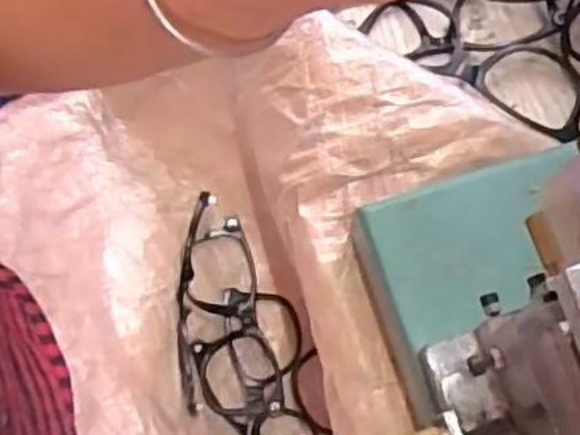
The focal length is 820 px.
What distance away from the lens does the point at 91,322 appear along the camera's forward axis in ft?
1.624

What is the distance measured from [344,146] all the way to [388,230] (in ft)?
0.225

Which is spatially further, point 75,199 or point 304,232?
point 75,199

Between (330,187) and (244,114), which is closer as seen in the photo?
(330,187)

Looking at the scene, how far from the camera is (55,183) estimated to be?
0.534 m

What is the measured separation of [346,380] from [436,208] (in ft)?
0.329

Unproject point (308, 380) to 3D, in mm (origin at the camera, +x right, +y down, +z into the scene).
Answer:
(13, 109, 554)

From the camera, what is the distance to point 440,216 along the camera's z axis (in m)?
0.402

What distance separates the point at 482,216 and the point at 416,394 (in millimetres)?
95

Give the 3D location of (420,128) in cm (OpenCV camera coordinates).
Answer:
(7.2, -4.9, 44.7)

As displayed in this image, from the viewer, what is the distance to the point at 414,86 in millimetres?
451

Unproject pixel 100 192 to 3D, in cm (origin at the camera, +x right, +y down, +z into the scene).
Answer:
(-12.7, -1.7, 55.9)

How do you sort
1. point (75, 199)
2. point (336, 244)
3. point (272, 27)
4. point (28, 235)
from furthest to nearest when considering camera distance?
point (75, 199) > point (28, 235) > point (336, 244) > point (272, 27)

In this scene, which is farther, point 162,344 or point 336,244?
point 162,344

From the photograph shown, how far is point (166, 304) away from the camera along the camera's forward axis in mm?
541

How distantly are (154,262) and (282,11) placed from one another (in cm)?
32.2

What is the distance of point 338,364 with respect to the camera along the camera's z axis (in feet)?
1.409

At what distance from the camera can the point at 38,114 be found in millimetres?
560

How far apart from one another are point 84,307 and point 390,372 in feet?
0.631

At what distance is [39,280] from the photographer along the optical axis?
478 millimetres

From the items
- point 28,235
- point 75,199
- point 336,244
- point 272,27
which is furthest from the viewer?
point 75,199

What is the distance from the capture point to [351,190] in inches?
17.70

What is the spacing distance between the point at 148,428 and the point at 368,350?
0.470 feet
